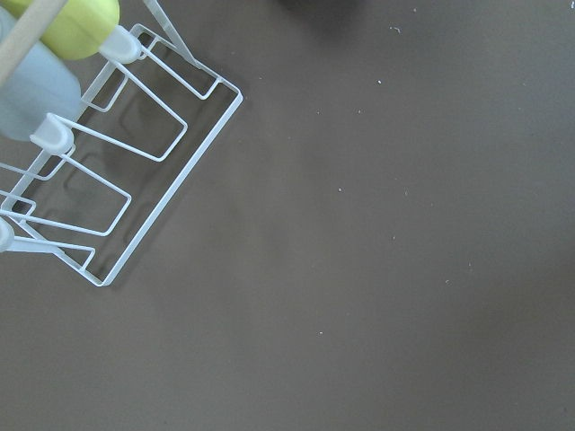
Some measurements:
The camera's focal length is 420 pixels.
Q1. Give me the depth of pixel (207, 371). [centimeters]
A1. 38.4

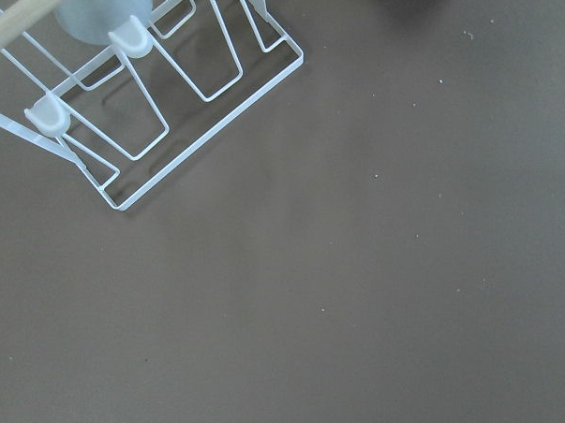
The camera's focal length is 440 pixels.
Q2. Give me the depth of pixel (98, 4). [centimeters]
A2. 30.7

